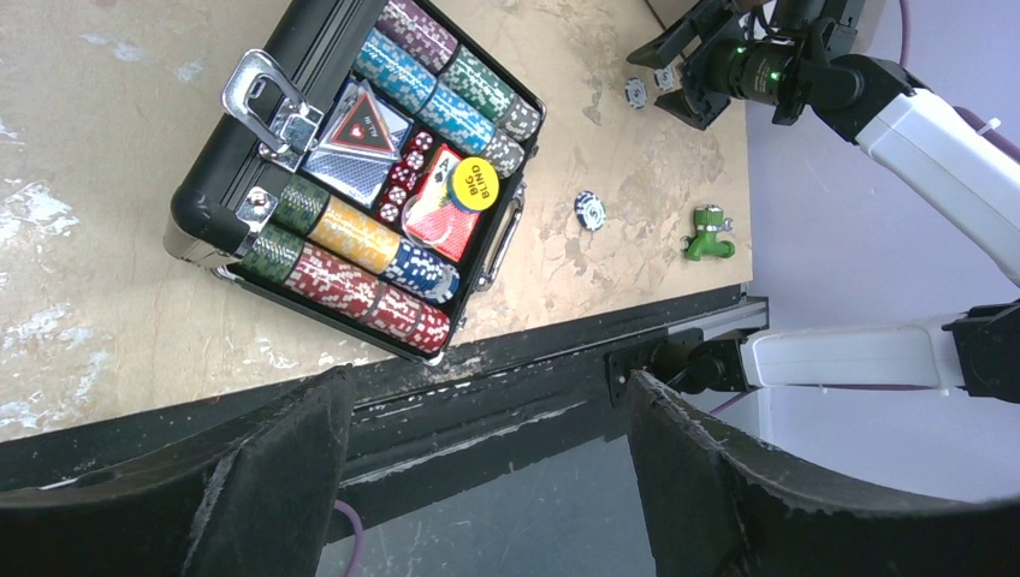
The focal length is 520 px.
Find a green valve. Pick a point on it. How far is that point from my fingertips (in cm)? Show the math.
Where the fingertips would meet: pixel (489, 377), depth ≈ 14.8 cm
Green valve: pixel (713, 222), depth ≈ 75.1 cm
Ahead = object depth - fingertip depth = 75.1 - 14.8 = 60.3 cm
Right of the fingertips ≈ 29.3 cm
Down from the fingertips ≈ -12.6 cm
Distance = sqrt(ahead^2 + right^2 + down^2) = sqrt(60.3^2 + 29.3^2 + (-12.6)^2) = 68.2 cm
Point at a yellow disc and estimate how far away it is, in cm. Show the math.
Position in the image: (476, 179)
Edge pixels: (474, 158), (474, 212)
Apparent size = 212 - 158 = 54 px
Real size ≈ 5.1 cm
Depth = focal length * real size / apparent size = 520 * 5.1 / 54 = 49.1 cm
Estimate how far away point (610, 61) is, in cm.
64.8
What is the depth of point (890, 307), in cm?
72.8
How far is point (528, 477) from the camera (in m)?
0.580
